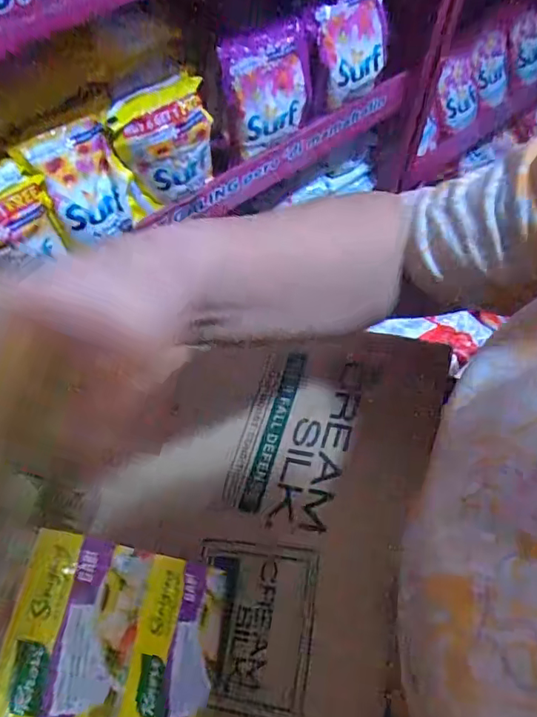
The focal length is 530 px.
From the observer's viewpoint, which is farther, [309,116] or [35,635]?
[309,116]

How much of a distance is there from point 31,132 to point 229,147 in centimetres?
18.6

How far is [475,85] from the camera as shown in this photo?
0.841m

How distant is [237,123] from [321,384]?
0.262m

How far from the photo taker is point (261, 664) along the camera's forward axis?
1.168 feet

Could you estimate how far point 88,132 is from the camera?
43.4cm

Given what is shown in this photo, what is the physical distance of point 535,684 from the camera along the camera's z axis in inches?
7.48

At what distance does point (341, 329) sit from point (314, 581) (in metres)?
0.183

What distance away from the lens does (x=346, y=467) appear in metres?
0.403

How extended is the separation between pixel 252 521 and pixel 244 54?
0.393 m

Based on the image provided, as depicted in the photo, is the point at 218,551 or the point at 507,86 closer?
the point at 218,551

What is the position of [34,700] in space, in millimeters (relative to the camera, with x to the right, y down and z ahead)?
(-103, 150, 233)

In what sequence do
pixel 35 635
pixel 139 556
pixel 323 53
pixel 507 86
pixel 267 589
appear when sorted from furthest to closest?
1. pixel 507 86
2. pixel 323 53
3. pixel 267 589
4. pixel 139 556
5. pixel 35 635

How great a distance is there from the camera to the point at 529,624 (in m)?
0.204

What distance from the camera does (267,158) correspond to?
552 mm

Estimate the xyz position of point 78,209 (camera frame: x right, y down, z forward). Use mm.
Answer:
(-160, -125, 449)

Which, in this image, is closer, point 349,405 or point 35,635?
point 35,635

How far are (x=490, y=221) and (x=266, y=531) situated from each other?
260 millimetres

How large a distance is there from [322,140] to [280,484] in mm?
391

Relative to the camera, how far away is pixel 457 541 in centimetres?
24.0

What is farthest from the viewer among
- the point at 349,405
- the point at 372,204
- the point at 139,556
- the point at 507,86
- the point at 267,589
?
the point at 507,86

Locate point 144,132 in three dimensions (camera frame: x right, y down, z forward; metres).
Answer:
(-0.102, -0.187, 0.442)

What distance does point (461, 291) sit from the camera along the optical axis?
300 mm
